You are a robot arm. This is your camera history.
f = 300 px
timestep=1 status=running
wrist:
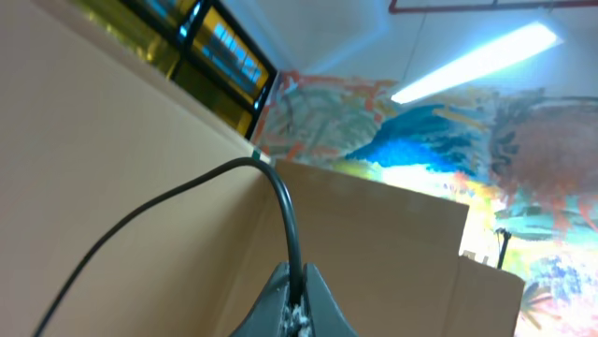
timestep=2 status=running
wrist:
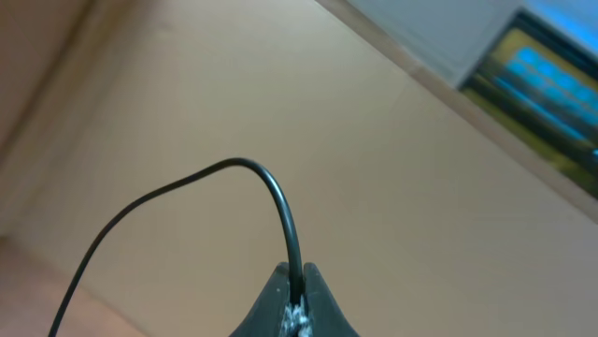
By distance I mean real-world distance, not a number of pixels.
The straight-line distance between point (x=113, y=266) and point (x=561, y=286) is 0.92 m.
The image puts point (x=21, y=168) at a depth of 0.55 m.
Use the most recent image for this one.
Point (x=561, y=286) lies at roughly 0.60 m from the camera.
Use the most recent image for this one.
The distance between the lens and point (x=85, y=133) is 0.61 m.
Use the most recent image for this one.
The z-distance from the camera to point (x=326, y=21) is 0.58 m.
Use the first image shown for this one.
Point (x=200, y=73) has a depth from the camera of 2.97 m.
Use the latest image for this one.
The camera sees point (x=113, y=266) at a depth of 0.64 m.
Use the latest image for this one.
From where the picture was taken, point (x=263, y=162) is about 0.61 m away.
